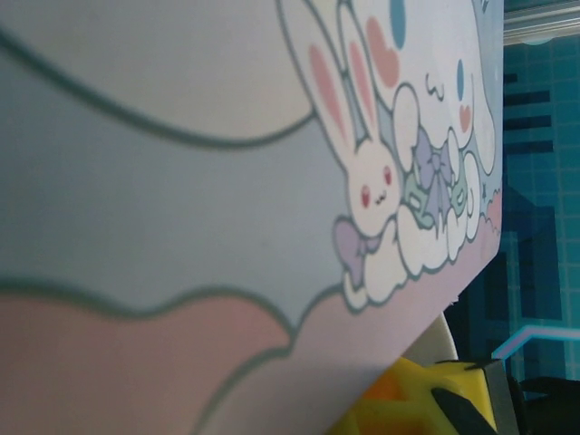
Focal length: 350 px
Input: Camera distance of point (x=561, y=142), in inches? A rough figure will do.
Output: 22
Input: I want to know how far point (x=547, y=133) is from the camera. (in inches) A rough figure will do.
Output: 22
Input: Range to point (x=536, y=191), in inches? A rough figure will do.
Output: 22
Input: Estimate the camera's range to point (x=578, y=118). (in inches) A rough figure will do.
Output: 22
Input: does point (x=517, y=353) sit further than 50 inches away from the lens
Output: Nope
Input: What is the depth value of point (x=473, y=348), in inches? A rough figure will do.
Output: 22
Input: What depth does the camera see point (x=567, y=198) at, in inches? A rough figure will do.
Output: 21
